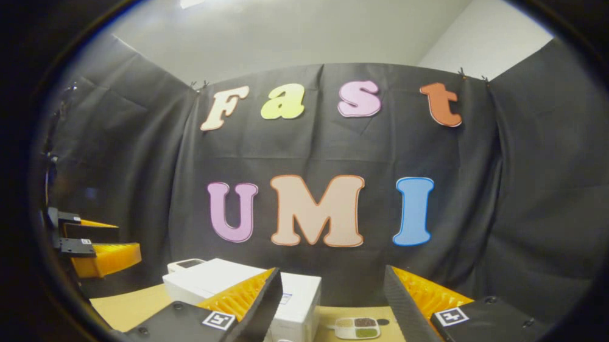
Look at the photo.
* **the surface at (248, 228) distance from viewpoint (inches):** 30.5
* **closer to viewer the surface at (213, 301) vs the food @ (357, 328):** surface at (213, 301)
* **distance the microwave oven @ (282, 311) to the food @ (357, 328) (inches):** 14.8
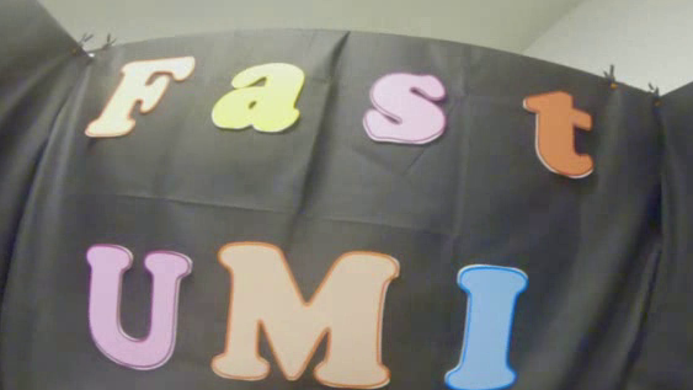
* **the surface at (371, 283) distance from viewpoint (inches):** 30.1
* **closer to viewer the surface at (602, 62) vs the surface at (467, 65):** surface at (467, 65)
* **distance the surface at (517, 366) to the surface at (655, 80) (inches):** 41.3
